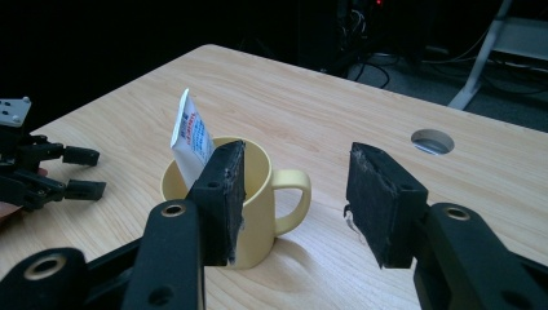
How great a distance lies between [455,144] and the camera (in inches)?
13.64

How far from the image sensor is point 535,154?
32.2 cm

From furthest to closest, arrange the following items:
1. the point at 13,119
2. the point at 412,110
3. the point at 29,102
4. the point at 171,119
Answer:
the point at 171,119
the point at 412,110
the point at 29,102
the point at 13,119

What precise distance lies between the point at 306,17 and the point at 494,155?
114.9 centimetres

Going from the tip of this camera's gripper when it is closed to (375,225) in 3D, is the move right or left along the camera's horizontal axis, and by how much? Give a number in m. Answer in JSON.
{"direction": "right", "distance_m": 0.021}

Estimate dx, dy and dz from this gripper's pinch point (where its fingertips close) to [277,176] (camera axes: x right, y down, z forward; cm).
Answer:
(-0.6, 1.0, 10.7)

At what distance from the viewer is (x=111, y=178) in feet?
1.224

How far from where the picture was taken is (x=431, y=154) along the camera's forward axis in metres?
0.340

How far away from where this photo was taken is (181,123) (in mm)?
176

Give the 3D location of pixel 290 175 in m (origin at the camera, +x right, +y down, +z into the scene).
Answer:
(0.013, 0.016, 0.220)

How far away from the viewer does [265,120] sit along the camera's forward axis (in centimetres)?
42.6

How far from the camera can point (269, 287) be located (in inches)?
9.78

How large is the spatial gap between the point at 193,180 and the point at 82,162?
0.930ft

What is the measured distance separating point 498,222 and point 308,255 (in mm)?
185

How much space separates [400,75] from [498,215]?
158.0cm

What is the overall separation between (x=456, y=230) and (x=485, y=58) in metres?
1.615

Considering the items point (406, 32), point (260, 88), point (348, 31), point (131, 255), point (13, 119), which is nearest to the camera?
point (131, 255)

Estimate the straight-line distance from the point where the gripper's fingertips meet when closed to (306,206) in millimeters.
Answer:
129

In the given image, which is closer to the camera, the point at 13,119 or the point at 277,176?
the point at 277,176

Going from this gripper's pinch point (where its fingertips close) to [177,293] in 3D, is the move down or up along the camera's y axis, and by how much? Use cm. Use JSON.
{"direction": "down", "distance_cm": 1.7}

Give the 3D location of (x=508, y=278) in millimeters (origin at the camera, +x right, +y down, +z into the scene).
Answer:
(42, 22, 50)

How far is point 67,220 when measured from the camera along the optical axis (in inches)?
12.94

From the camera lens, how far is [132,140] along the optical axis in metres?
0.429

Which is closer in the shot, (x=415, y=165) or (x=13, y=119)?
(x=13, y=119)

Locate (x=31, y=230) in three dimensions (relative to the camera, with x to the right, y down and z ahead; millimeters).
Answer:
(-280, 88, 323)

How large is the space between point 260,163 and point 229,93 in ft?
0.940

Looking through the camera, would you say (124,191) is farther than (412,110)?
No
